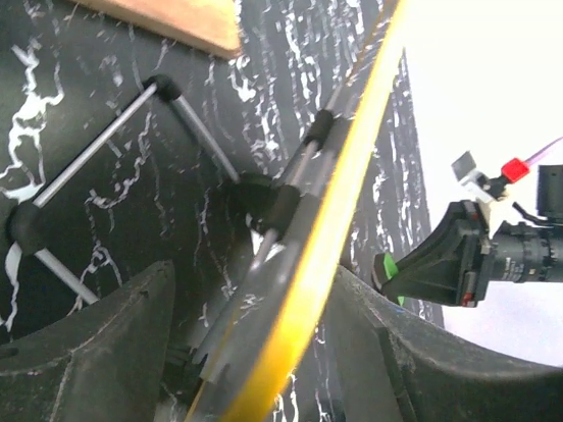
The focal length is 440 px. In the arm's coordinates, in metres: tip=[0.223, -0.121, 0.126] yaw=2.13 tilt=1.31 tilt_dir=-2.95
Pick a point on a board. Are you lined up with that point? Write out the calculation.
Board: at (180, 3)
Spot straight below the gripper: (53, 292)
Offset right in the picture ≈ 0.064 m
Offset up in the picture ≈ 0.210 m
Picture right, in the arm's axes = (cos(yaw), sin(yaw)) = (cos(2.13), sin(2.13)) = (-0.531, 0.848)
Picture up, in the arm's axes = (-sin(yaw), cos(yaw)) = (-0.848, -0.531)
Move = offset right * picture right + offset up * picture up = 0.064 * (-0.531, 0.848) + 0.210 * (-0.848, -0.531) = (-0.212, -0.057) m
Target = tip + move = (0.223, -0.121) + (-0.212, -0.057) = (0.011, -0.178) m
Distance to move = sqrt((-0.212)^2 + (-0.057)^2) = 0.220 m
Lined up (within 0.02 m)? 0.220 >= 0.02, so no
